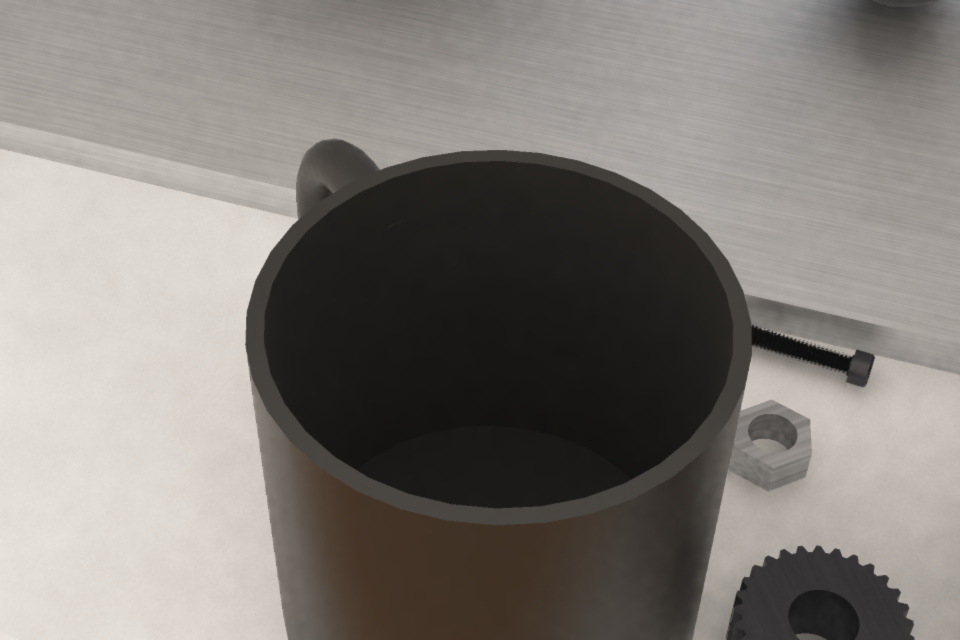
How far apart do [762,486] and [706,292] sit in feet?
0.249

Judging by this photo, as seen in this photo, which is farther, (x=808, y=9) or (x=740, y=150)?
(x=808, y=9)

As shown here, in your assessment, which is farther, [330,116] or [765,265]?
[330,116]

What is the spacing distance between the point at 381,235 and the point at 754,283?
109mm

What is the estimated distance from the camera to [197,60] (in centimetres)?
42.0

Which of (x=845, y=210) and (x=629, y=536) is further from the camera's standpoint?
(x=845, y=210)

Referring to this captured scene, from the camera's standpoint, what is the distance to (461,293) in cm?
31.5

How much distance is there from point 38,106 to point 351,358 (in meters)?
0.142

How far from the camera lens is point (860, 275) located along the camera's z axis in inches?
14.57

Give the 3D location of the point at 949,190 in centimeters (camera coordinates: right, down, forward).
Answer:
(11.4, -3.1, 39.0)

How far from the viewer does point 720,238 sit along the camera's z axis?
378 mm

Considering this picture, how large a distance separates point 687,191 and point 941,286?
6.3cm

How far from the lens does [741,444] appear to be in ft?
1.108

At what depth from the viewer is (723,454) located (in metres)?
0.258

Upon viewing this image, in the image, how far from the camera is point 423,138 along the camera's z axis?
0.400m

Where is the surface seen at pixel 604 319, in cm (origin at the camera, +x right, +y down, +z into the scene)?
(2.4, 0.0, 31.1)

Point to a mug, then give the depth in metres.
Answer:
[492,400], 0.340 metres

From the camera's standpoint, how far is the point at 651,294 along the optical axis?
0.974 feet
